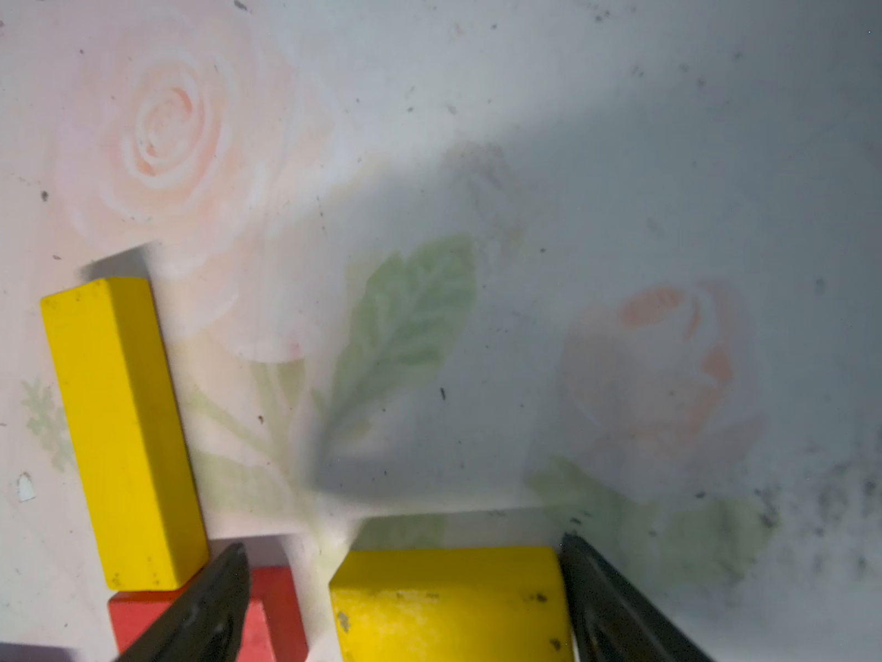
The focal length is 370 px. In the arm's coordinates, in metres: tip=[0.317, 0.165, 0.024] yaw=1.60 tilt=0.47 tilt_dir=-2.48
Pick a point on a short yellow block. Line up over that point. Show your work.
Short yellow block: at (452, 602)
Going straight down, the gripper lands at: (405, 525)
Error right in the image ~ 0.015 m
Error up in the image ~ -0.006 m
Image right, in the arm's axes = (cos(yaw), sin(yaw)) = (cos(1.60), sin(1.60)) = (-0.029, 1.000)
Image up, in the arm's axes = (-sin(yaw), cos(yaw)) = (-1.000, -0.029)
Move = error right * image right + error up * image up = 0.015 * (-0.029, 1.000) + (-0.006) * (-1.000, -0.029) = (0.006, 0.015) m
Goal = tip + move = (0.317, 0.165) + (0.006, 0.015) = (0.323, 0.180) m
Length of the move = sqrt(0.006**2 + 0.015**2) = 0.016 m
Lined up before the move (within 0.02 m)? 0.016 < 0.02, so yes
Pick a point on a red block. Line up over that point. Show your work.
Red block: at (272, 608)
Going straight down, the gripper lands at: (405, 525)
Error right in the image ~ -0.037 m
Error up in the image ~ -0.022 m
Image right, in the arm's axes = (cos(yaw), sin(yaw)) = (cos(1.60), sin(1.60)) = (-0.029, 1.000)
Image up, in the arm's axes = (-sin(yaw), cos(yaw)) = (-1.000, -0.029)
Move = error right * image right + error up * image up = -0.037 * (-0.029, 1.000) + (-0.022) * (-1.000, -0.029) = (0.023, -0.036) m
Goal = tip + move = (0.317, 0.165) + (0.023, -0.036) = (0.340, 0.129) m
Length of the move = sqrt(0.023**2 + (-0.036)**2) = 0.043 m
Lined up before the move (within 0.02 m)? 0.043 >= 0.02, so no
